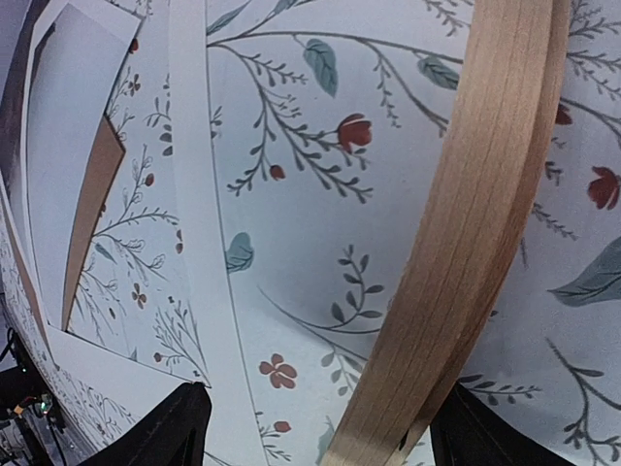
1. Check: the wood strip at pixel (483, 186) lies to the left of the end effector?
nope
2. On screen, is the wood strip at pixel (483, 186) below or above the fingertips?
above
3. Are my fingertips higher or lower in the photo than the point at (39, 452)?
higher
